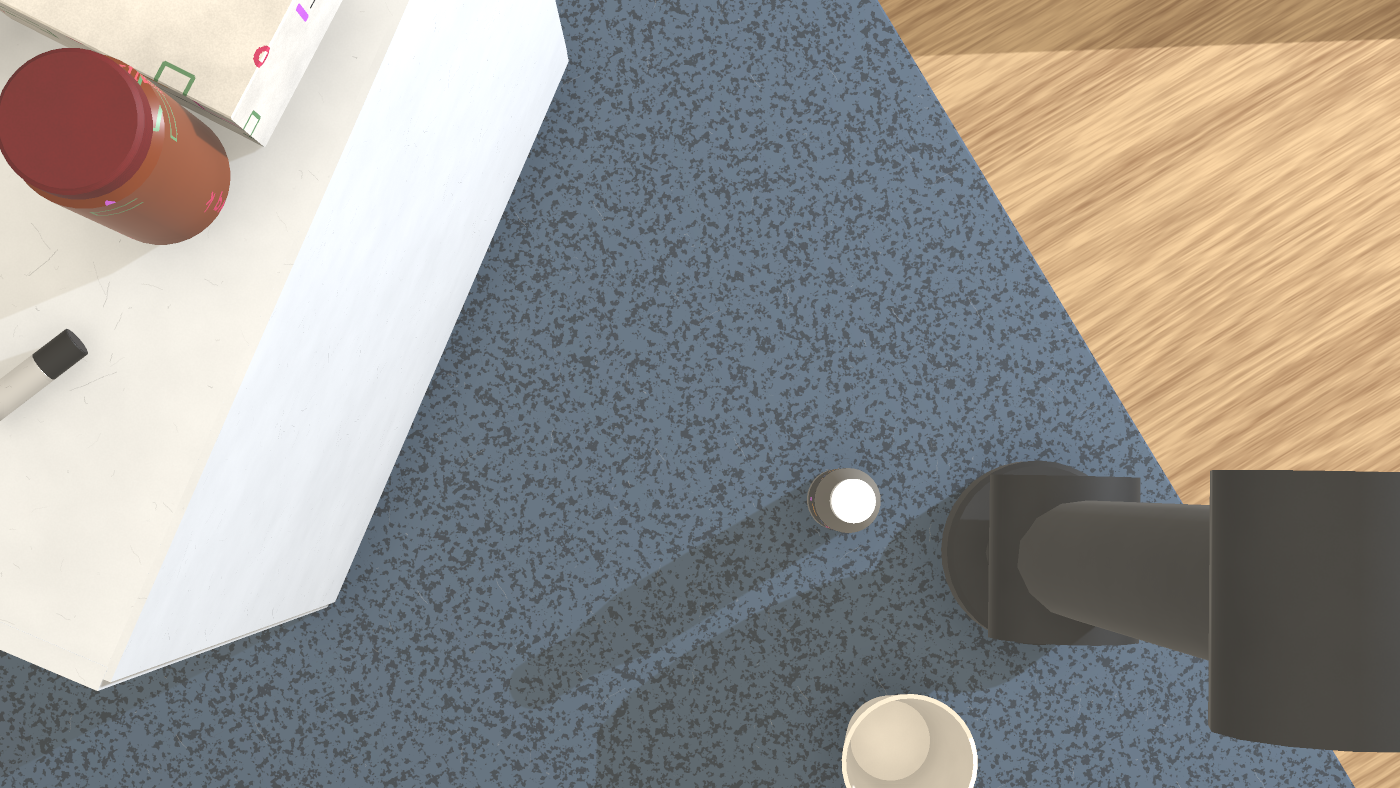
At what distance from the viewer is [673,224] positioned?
133.0 centimetres

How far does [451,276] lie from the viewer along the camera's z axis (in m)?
1.22

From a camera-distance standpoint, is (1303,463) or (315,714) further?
(1303,463)

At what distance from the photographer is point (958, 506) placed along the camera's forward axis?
1295 mm

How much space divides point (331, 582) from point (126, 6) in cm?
60.1

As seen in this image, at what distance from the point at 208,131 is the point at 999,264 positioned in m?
0.71

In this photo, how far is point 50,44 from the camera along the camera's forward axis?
795 millimetres

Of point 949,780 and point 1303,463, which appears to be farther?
point 1303,463

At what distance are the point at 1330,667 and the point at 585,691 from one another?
0.70 metres

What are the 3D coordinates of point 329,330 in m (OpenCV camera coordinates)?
(-0.190, -0.033, 0.918)

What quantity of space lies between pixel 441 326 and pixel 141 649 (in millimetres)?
489

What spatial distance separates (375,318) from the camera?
102.3 cm

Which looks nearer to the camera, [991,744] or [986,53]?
[991,744]

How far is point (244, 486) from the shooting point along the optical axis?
2.877ft

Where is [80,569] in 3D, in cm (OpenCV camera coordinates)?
(-27.1, 7.7, 78.4)

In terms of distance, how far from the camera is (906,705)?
4.304 ft

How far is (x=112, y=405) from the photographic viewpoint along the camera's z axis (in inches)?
31.02
